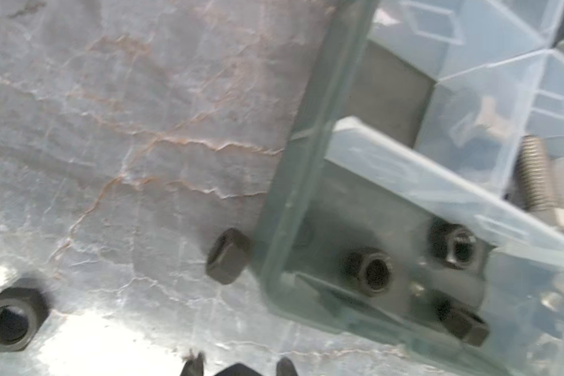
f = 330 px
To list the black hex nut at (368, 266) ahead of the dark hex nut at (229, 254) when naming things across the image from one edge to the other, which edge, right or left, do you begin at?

right

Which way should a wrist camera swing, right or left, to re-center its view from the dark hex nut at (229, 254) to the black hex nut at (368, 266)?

right

